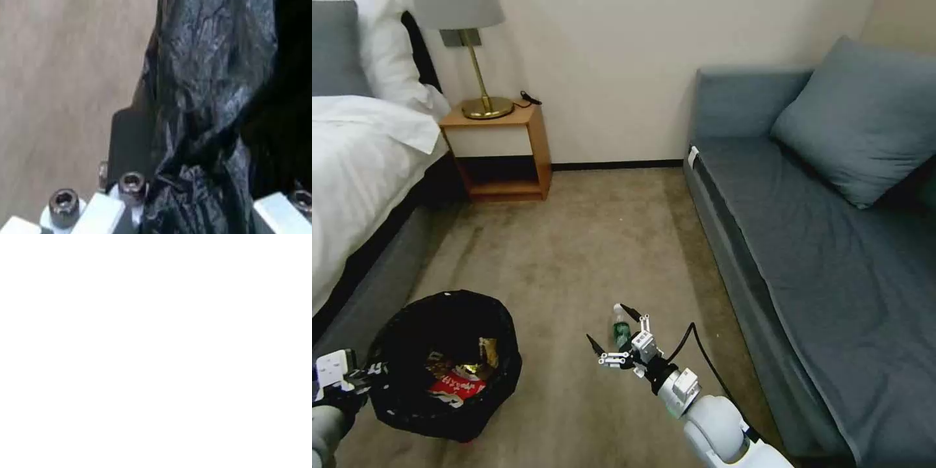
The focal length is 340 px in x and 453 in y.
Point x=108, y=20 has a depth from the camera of 56.1 centimeters.
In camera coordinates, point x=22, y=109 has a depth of 48.0 centimeters.
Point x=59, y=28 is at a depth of 54.0 centimeters.
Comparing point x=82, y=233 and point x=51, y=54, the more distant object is point x=51, y=54.
